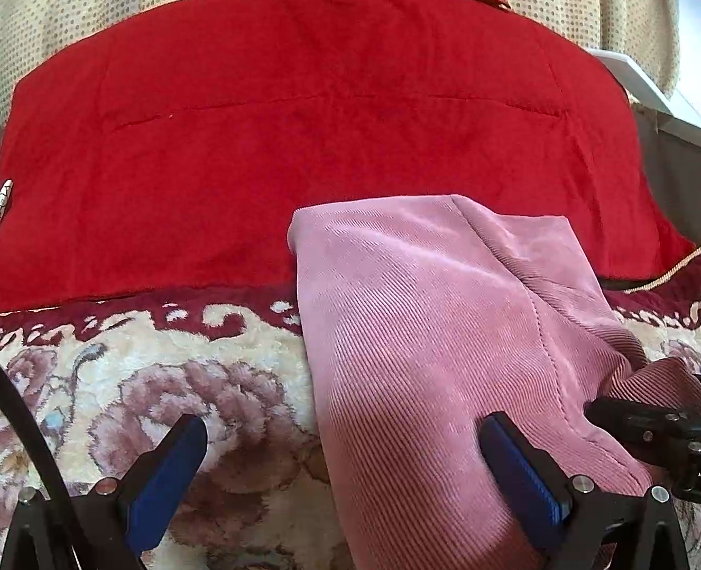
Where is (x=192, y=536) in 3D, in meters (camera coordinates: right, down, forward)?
(-0.079, 0.123, 0.110)

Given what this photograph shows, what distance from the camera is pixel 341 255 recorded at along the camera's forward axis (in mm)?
204

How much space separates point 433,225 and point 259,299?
0.545 feet

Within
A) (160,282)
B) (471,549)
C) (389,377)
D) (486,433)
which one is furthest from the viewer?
(160,282)

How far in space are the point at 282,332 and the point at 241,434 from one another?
3.69 inches

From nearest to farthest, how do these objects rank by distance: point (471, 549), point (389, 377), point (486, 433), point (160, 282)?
point (471, 549) → point (486, 433) → point (389, 377) → point (160, 282)

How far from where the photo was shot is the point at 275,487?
0.14 m

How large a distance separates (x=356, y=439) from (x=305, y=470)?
7.0 cm

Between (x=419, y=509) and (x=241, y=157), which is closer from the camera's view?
(x=419, y=509)

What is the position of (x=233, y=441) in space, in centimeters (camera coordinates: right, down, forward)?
(-6.8, 9.0, 16.5)

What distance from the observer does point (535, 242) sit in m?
0.19

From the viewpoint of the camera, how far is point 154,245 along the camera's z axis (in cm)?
33.3

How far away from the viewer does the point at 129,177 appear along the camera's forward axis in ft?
1.10

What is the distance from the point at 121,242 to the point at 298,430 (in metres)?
0.33

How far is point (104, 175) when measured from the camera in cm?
33.1

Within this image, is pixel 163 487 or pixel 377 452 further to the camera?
pixel 377 452

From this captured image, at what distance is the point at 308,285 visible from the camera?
0.670ft

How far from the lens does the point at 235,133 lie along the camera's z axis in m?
0.36

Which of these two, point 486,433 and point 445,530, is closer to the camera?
point 445,530

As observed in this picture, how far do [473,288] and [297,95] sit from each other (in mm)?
352

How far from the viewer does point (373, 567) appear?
74 millimetres

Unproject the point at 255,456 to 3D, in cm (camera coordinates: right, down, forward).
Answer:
(-5.4, 9.6, 15.9)

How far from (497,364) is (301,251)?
0.16 m
